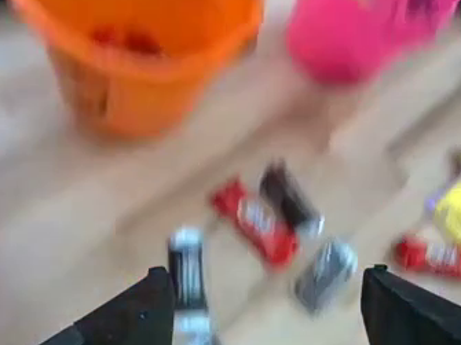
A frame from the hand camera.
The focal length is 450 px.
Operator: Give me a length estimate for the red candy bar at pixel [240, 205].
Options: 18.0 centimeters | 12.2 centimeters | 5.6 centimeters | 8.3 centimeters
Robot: 8.3 centimeters
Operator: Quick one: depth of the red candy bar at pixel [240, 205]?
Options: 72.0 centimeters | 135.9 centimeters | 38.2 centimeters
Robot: 38.2 centimeters
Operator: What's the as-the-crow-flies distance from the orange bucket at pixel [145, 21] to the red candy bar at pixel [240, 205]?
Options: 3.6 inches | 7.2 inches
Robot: 7.2 inches
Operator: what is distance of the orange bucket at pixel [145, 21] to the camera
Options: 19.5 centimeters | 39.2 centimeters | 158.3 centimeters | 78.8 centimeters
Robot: 39.2 centimeters
